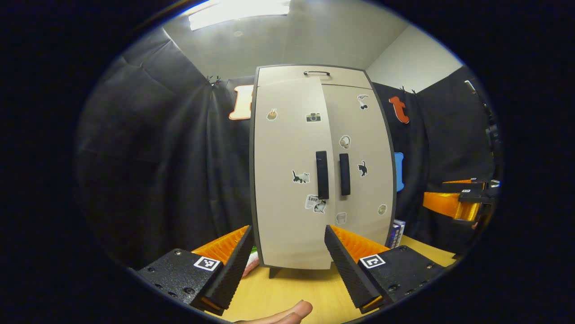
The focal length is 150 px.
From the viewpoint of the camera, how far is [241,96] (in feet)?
2.678

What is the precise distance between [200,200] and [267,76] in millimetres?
768

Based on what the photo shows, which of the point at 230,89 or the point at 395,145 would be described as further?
the point at 230,89

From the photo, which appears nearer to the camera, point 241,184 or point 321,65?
point 321,65

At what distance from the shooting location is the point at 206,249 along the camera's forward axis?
8.2cm

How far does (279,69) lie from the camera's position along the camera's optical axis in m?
0.514

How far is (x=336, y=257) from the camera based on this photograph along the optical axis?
3.88 inches

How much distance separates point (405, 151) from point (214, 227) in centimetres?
132.3

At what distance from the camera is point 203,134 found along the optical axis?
2.458 feet

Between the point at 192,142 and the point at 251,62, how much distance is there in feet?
5.886

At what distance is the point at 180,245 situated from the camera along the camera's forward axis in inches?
16.89

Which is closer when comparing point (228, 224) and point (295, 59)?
point (228, 224)

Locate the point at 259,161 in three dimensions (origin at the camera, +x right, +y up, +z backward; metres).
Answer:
(-0.080, 0.012, -0.415)

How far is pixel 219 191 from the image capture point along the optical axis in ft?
2.544

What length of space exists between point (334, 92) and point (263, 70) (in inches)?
13.12

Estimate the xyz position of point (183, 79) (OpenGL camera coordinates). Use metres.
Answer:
(-0.572, 0.534, -0.494)

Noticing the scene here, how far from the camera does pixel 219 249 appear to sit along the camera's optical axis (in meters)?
0.087

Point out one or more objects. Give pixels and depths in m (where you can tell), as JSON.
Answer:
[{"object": "beige shoe cabinet", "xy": [287, 216]}, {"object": "small box", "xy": [396, 233], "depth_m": 0.467}, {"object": "light wooden table", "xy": [292, 292]}]
